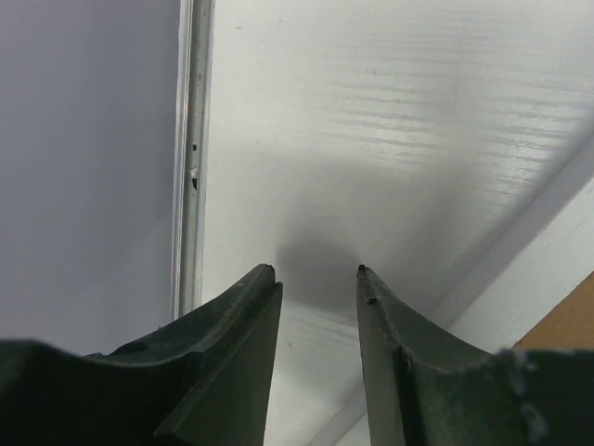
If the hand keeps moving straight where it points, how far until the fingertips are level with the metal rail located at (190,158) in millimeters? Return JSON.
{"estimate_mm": 44}
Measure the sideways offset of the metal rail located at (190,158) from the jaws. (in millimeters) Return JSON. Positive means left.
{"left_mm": 52}
